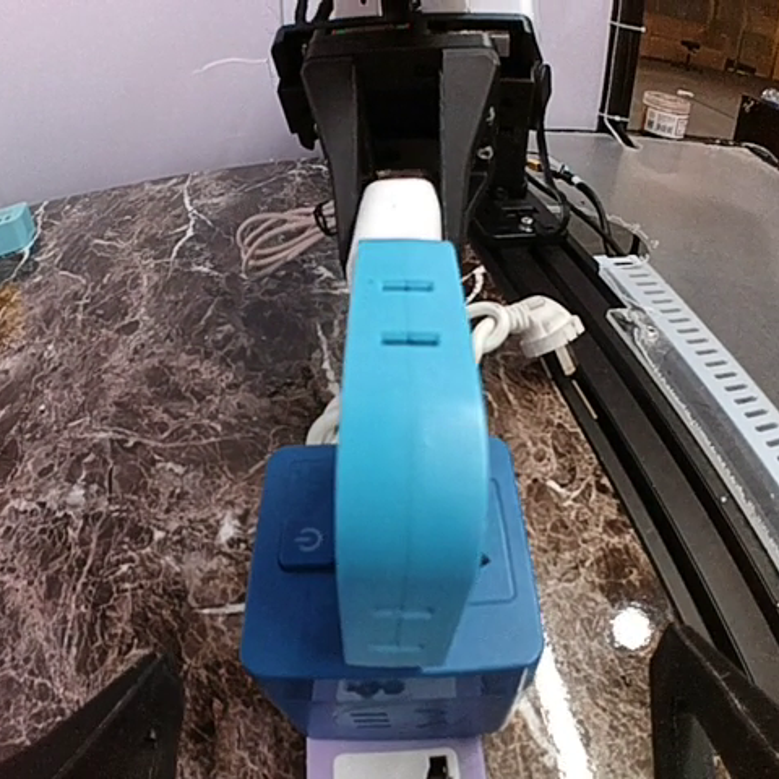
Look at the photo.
The left/right gap between the gripper fingers and the purple strip seen at (390,760) measures 0.1 centimetres left.
The purple strip seen at (390,760) lies ahead of the gripper tips, along the gripper axis, by 1.5 centimetres.
The distance separating the cube seen at (390,568) from the fingertips is 4.6 centimetres.
Going by the hand-eye camera, the hand must shift toward the purple strip seen at (390,760) down.
